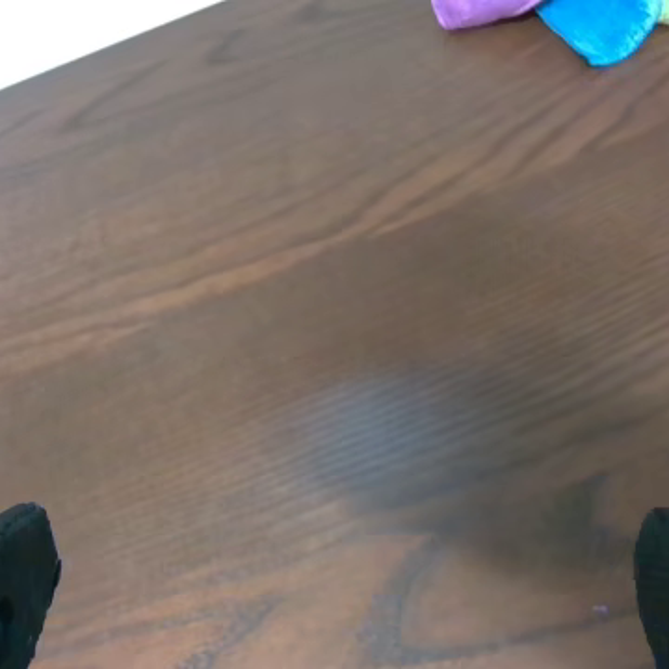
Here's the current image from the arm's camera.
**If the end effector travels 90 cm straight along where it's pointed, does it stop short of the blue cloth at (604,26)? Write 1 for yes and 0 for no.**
0

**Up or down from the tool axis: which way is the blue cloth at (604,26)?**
up

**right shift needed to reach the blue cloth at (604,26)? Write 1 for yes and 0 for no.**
1

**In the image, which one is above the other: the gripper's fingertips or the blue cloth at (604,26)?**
the blue cloth at (604,26)

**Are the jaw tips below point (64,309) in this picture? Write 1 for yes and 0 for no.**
1

